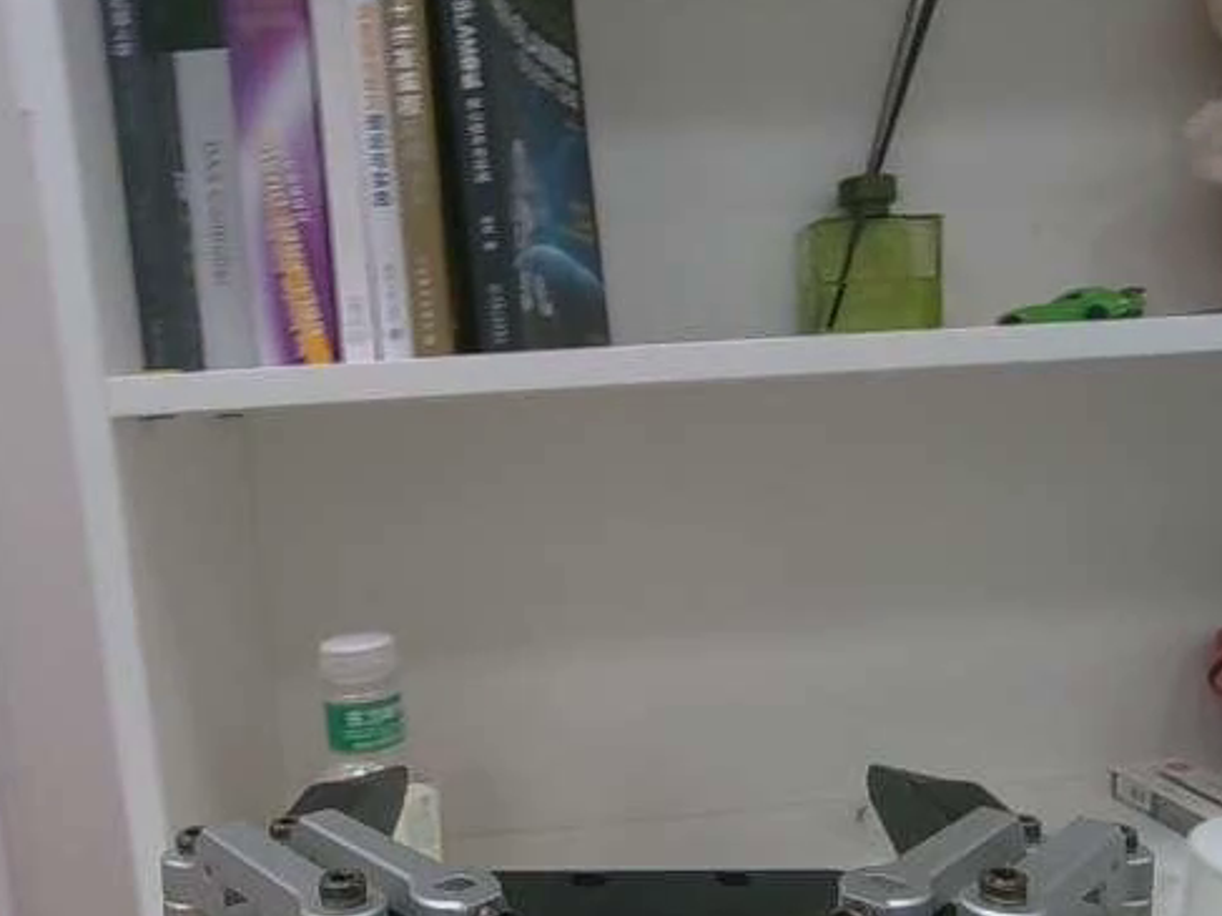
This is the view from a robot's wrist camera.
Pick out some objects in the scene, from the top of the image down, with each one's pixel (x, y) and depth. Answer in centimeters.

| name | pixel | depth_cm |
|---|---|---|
| book | [201, 76] | 50.9 |
| green glass diffuser bottle | [864, 267] | 67.8 |
| green toy car | [1112, 302] | 55.4 |

